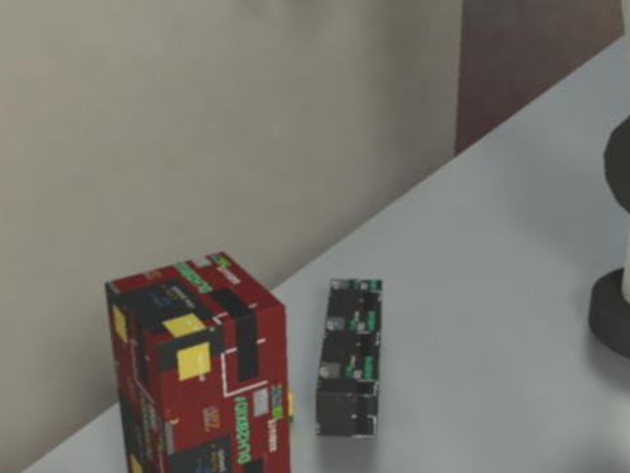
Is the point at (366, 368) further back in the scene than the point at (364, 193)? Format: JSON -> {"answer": false}
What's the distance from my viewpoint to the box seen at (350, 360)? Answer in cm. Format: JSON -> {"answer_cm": 76.4}
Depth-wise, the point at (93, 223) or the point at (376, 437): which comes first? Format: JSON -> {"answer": "point at (376, 437)"}
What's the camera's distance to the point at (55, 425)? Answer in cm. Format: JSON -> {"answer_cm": 125.2}
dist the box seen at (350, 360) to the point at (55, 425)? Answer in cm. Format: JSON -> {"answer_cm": 61.4}
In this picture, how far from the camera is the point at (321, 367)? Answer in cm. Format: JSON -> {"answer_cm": 75.7}
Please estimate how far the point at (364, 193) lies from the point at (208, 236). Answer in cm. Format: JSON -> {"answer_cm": 44.6}
